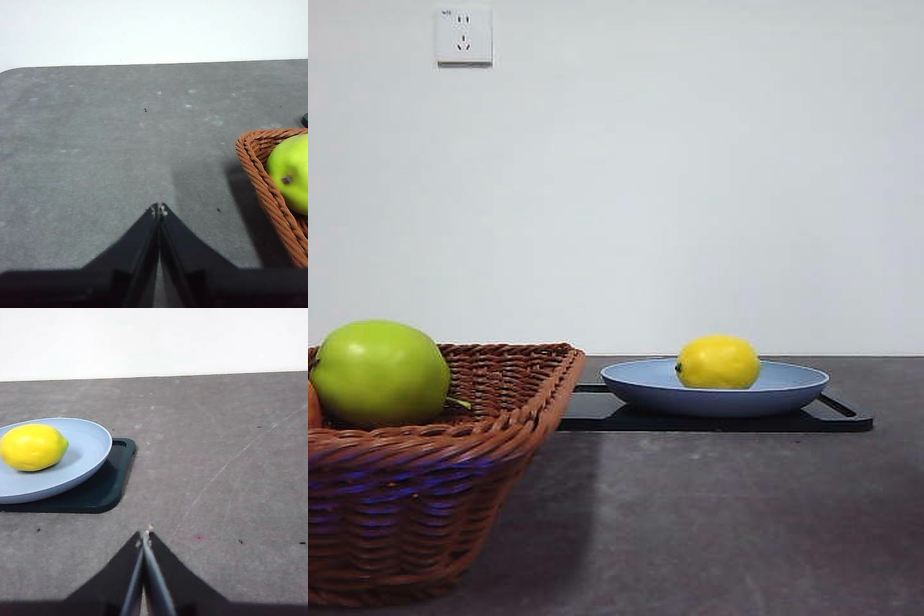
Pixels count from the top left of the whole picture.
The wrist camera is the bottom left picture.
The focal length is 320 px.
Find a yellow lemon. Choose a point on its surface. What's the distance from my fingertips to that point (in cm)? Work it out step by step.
Where the fingertips would meet: at (146, 554), depth ~ 12.3 cm
Yellow lemon: at (33, 446), depth ~ 37.2 cm
Ahead = object depth - fingertip depth = 37.2 - 12.3 = 24.9 cm
Right of the fingertips ~ -13.0 cm
Down from the fingertips ~ -6.6 cm
Straight-line distance = sqrt(ahead**2 + right**2 + down**2) = sqrt(24.9**2 + (-13.0)**2 + (-6.6)**2) = 28.9 cm
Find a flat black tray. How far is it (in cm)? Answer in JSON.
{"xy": [103, 490], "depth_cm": 36.8}
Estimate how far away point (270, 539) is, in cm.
29.3
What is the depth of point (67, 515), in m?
0.342
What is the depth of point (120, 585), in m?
0.086
